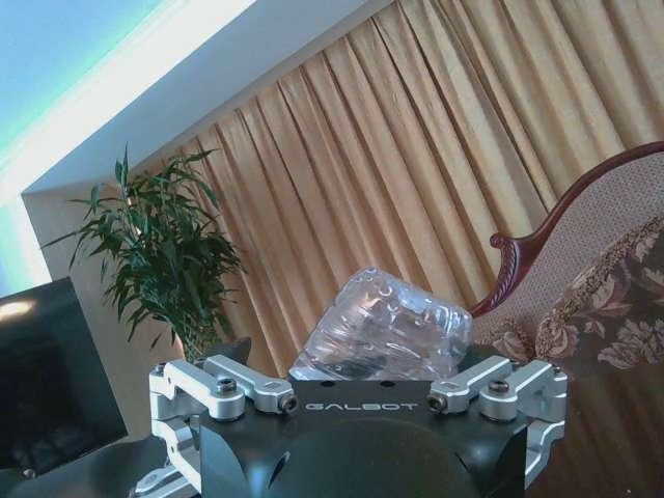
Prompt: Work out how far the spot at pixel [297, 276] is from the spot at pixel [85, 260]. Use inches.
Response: 54.5 inches

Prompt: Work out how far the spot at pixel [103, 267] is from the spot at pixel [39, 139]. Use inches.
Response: 34.3 inches

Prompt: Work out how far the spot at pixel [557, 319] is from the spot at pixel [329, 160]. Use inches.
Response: 61.9 inches

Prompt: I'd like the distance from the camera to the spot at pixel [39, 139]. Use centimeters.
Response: 226.5 centimeters

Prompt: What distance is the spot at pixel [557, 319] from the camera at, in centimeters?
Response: 134.6 centimeters

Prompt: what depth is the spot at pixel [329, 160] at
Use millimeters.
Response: 2480 millimeters

